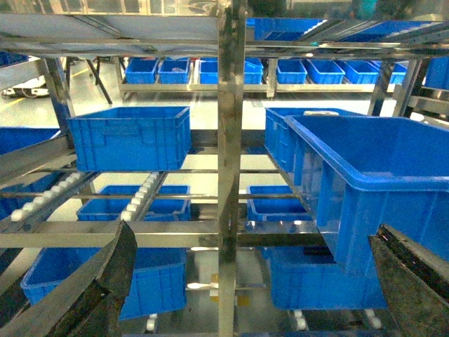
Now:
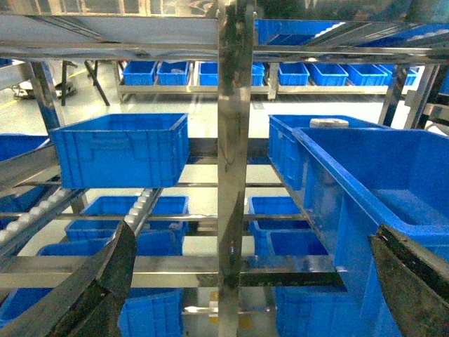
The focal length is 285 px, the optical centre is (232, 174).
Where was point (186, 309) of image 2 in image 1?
[189, 285]
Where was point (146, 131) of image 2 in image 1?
[153, 119]
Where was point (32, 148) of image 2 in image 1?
[45, 138]
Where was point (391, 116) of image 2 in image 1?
[379, 108]
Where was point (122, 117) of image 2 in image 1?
[128, 110]
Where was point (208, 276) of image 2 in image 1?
[209, 237]
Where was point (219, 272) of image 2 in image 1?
[219, 233]
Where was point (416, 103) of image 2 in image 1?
[401, 96]
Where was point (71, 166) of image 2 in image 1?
[86, 151]
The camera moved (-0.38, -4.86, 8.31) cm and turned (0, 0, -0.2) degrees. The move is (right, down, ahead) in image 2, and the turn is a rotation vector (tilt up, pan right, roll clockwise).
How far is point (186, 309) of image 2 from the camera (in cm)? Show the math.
Same point in image 1: (189, 285)
Lens distortion: small
With the camera's turn undone = (189, 285) rotated by (0, 0, 0.2) degrees = (189, 285)
Disparity in y = 285 − 309 = -24 px
Pixels from centre = 285 − 174 = 111 px
Depth = (focal length × move down − pixels from centre × move ahead) / disparity = (285 × (-4.86) − 111 × 8.31) / (-24) = (-1385.1 − 922.41) / (-24) = -2307.51 / (-24) = 96.1 cm
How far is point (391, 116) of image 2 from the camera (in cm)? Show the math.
Same point in image 1: (379, 108)
Lens distortion: small
With the camera's turn undone = (379, 108) rotated by (0, 0, 0.2) degrees = (379, 109)
Disparity in x = 379 − 391 = -12 px
Pixels from centre = 379 − 232 = 147 px
Depth = (focal length × move right − pixels from centre × move ahead) / disparity = (285 × (-0.38) − 147 × 8.31) / (-12) = (-108.3 − 1221.57) / (-12) = -1329.87 / (-12) = 110.8 cm
